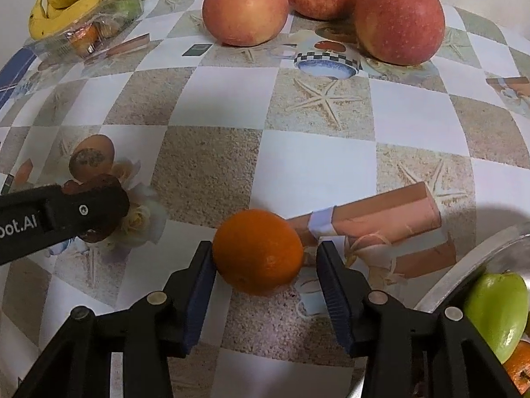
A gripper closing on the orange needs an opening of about 38 mm.
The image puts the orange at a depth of 103 mm.
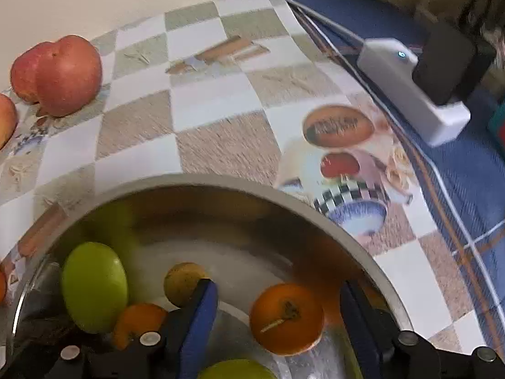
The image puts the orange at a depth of 118 mm.
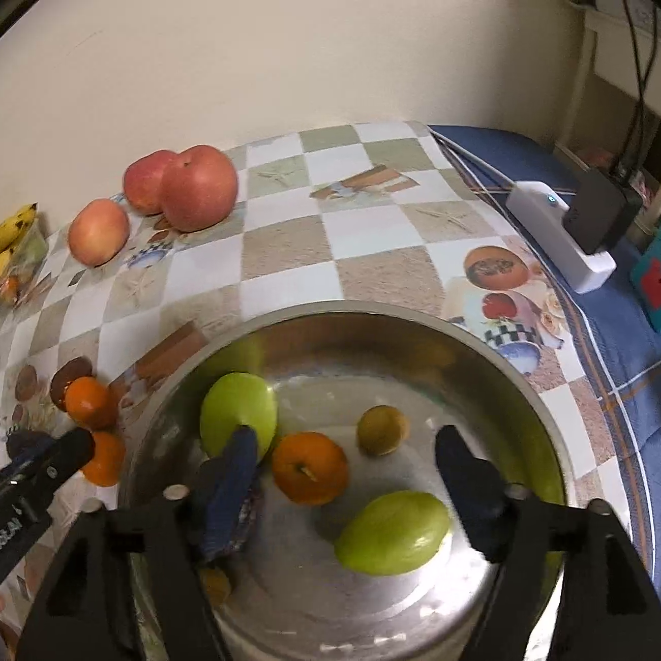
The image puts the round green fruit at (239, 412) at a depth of 141 mm.
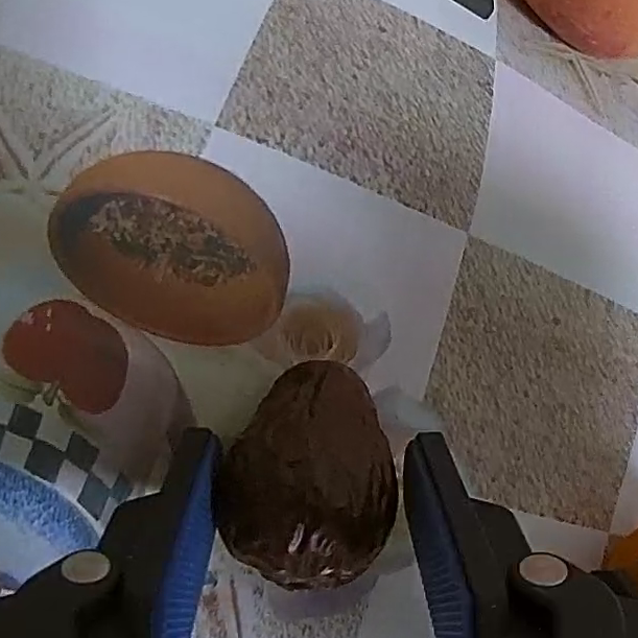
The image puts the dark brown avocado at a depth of 113 mm.
